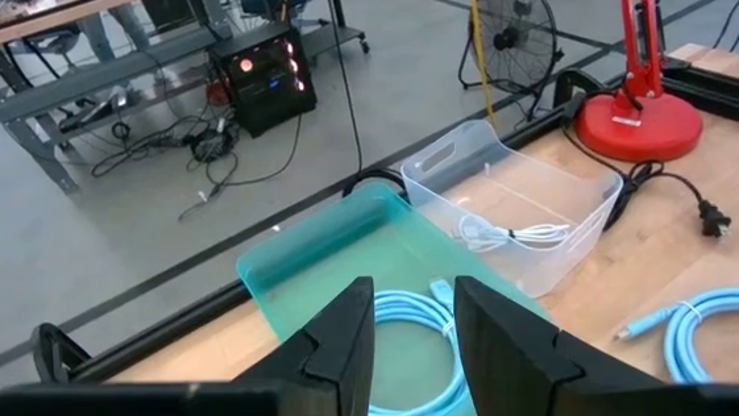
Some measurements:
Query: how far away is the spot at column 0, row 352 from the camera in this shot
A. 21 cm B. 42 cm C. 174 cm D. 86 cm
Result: C.
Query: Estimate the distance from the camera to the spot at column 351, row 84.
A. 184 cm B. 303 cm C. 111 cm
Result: B.
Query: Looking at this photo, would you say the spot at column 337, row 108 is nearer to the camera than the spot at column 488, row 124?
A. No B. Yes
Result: A.
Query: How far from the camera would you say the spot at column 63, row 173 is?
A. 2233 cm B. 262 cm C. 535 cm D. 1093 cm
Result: B.
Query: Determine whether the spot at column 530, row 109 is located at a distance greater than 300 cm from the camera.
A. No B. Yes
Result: A.
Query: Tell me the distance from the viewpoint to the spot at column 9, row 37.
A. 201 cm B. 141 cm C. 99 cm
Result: A.
